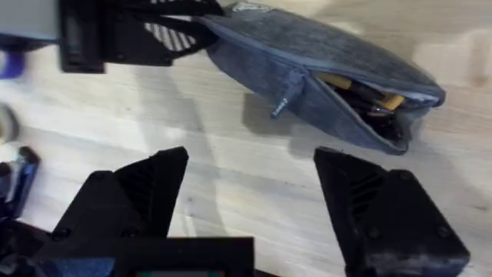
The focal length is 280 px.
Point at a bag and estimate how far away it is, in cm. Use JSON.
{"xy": [277, 50], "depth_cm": 22.4}
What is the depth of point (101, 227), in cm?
11.1
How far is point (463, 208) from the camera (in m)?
0.290
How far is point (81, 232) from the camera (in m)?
0.108
